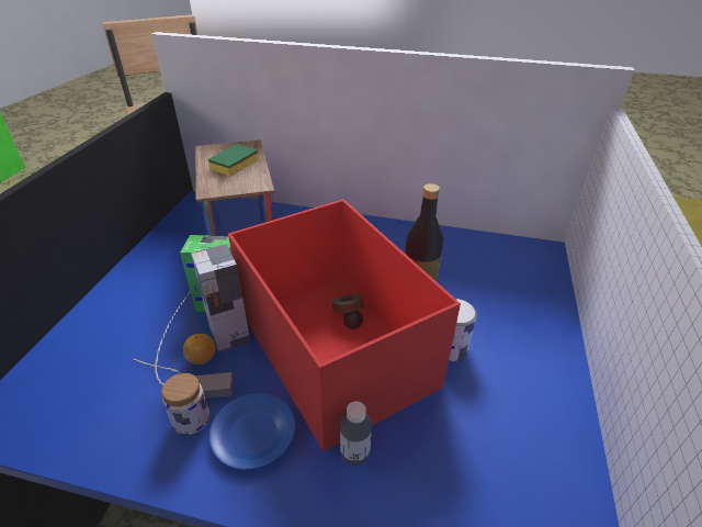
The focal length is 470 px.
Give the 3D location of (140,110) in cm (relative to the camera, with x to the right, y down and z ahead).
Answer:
(-53.3, -38.8, 120.4)

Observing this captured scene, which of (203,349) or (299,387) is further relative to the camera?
(203,349)

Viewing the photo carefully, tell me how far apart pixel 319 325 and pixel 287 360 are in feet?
0.710

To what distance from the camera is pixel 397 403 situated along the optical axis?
33.44 inches

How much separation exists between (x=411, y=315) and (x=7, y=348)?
78.5 cm

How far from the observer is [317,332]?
101.6cm

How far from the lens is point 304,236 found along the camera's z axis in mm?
1021

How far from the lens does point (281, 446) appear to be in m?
0.797

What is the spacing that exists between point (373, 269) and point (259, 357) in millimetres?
295

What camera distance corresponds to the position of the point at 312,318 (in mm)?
1047

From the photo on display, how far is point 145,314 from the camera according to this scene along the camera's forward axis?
105.7cm

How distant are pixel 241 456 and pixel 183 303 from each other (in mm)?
425

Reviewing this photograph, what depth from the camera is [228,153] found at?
111.7 cm

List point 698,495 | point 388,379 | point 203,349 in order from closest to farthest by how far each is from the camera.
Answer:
point 698,495
point 388,379
point 203,349

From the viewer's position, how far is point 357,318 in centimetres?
99.8

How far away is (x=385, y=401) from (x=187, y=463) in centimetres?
34.6

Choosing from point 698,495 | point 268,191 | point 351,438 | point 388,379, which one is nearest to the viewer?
point 698,495

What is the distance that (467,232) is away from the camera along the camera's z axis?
1.321 m

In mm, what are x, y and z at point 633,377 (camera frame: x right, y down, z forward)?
(444, 179, 746)

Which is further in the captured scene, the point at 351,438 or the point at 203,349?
the point at 203,349

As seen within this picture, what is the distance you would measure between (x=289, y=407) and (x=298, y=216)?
0.379 m

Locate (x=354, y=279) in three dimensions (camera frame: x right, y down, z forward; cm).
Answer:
(0.9, 3.7, 109.7)
